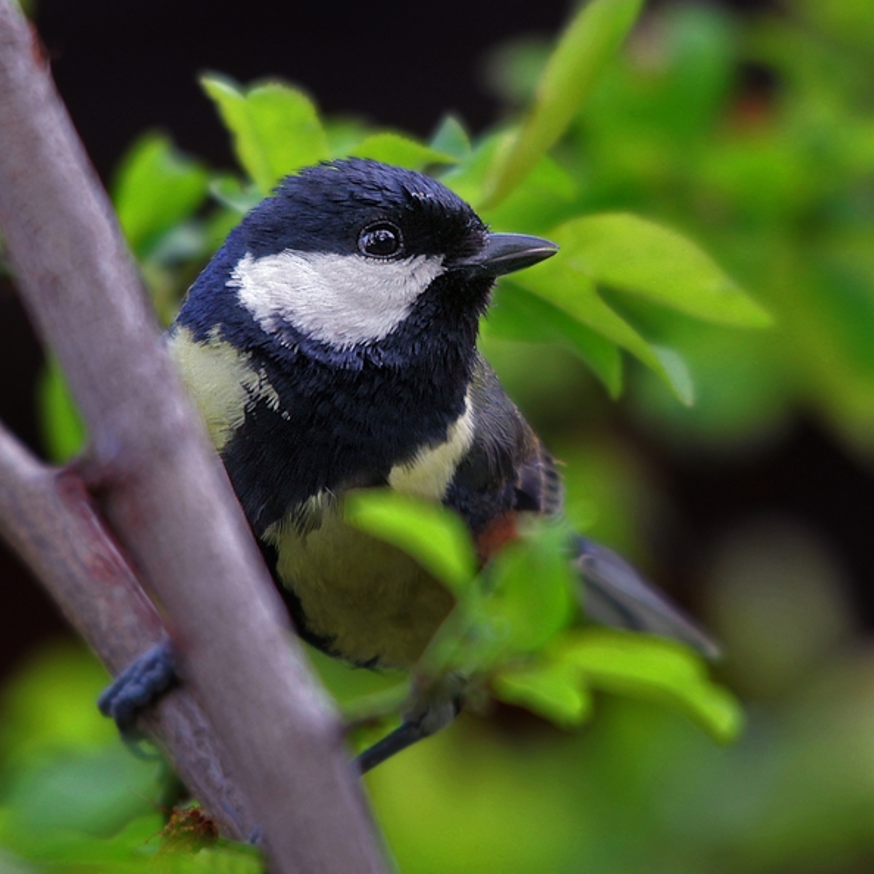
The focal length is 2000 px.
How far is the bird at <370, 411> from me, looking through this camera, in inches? 7 inches
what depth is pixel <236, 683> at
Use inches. 5 inches
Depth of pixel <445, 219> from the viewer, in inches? 8 inches
